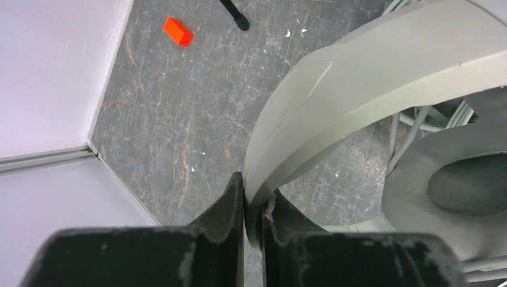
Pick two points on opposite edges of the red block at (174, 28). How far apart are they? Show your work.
Physical size ~ 5.6 cm
Edges: (167, 21), (189, 43)
Size in the image = sqrt((189 - 167)**2 + (43 - 21)**2) = 31 px
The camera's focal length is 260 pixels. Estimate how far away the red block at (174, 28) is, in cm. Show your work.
Distance from the camera = focal length * physical size / size in the image = 260 * 5.6 / 31 = 47.0 cm
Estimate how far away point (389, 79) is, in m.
0.07
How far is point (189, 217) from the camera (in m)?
0.56
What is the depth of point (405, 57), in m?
0.07
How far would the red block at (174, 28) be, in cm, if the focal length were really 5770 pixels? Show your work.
Distance from the camera = focal length * physical size / size in the image = 5770 * 5.6 / 31 = 1042.3 cm
